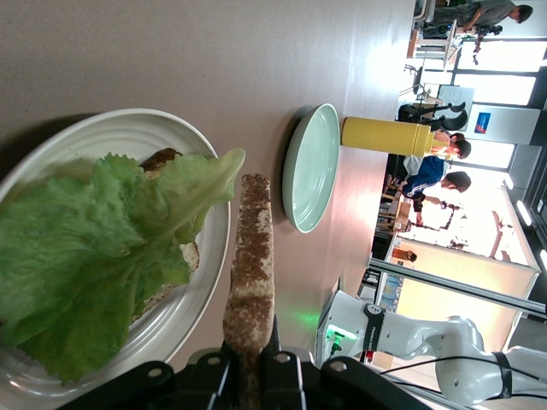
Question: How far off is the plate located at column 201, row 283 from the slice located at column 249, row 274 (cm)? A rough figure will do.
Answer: 18

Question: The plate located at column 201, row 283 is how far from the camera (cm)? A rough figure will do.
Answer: 30

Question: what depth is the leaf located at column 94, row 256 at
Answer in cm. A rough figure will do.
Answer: 18

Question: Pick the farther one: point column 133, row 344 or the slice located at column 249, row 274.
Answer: point column 133, row 344

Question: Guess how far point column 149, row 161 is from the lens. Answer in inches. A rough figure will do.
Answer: 9

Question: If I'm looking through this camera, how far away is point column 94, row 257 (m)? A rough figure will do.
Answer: 0.18

